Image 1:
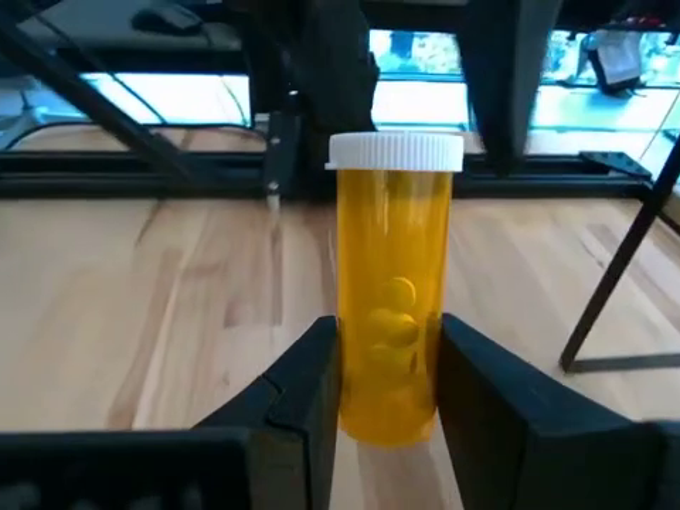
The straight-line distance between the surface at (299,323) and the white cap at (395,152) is 26.9 cm.
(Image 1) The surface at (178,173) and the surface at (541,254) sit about 36.1 cm from each other.
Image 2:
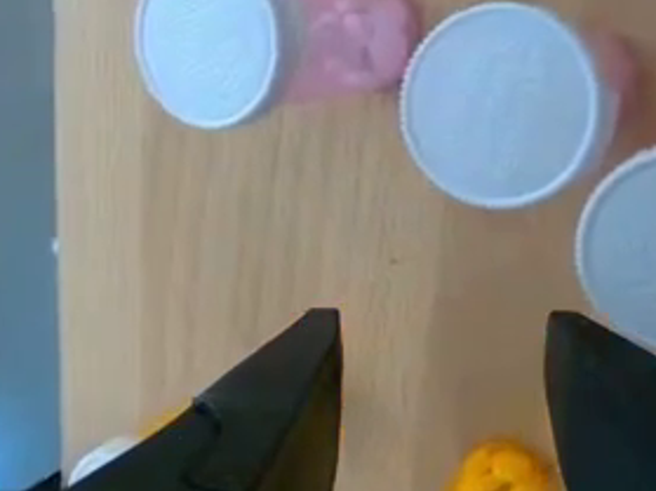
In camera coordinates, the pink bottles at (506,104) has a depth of 9.4 cm.
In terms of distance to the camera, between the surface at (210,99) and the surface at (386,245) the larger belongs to the surface at (386,245).
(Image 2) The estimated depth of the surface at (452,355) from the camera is 17.5 cm.
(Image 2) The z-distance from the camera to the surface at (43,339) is 179.3 cm.
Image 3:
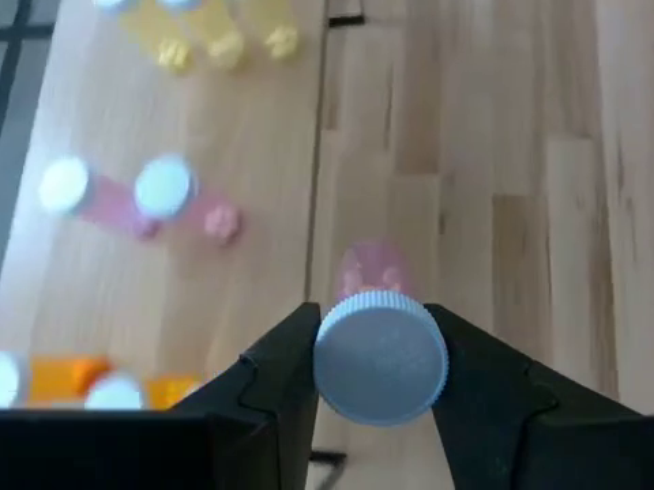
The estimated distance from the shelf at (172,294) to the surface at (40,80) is 182.6 cm.
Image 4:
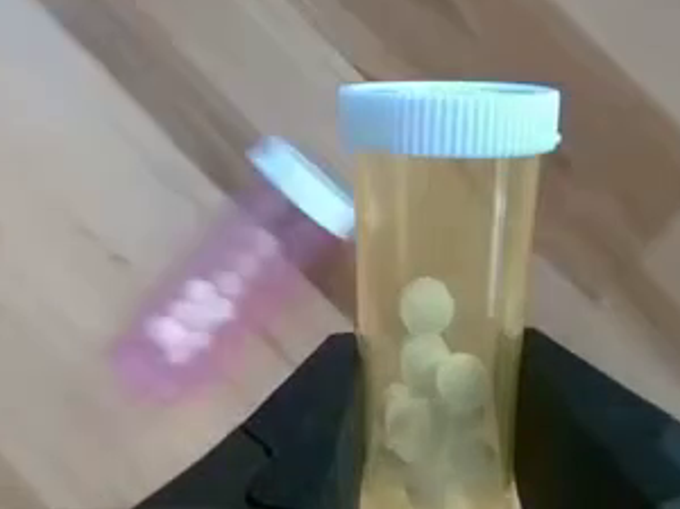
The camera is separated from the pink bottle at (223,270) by 17.7 cm.
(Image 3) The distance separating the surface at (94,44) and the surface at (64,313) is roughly 18.2 cm.
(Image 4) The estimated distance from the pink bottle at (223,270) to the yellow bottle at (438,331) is 9.6 cm.
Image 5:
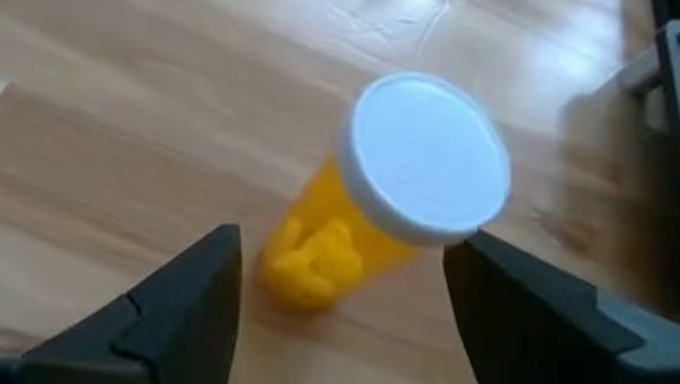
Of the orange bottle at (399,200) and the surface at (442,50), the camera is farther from the surface at (442,50).
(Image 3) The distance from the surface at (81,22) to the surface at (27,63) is 176.7 cm.
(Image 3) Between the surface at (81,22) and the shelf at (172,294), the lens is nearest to the shelf at (172,294).
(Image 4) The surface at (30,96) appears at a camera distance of 18.6 cm.
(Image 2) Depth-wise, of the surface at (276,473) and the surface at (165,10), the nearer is the surface at (276,473).
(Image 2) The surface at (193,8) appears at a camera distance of 11.4 cm.
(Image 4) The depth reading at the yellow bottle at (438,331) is 9.0 cm.
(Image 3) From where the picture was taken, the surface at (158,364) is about 23.9 cm away.
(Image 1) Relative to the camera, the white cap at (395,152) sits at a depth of 8.8 cm.
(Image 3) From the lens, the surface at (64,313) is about 26.0 cm away.
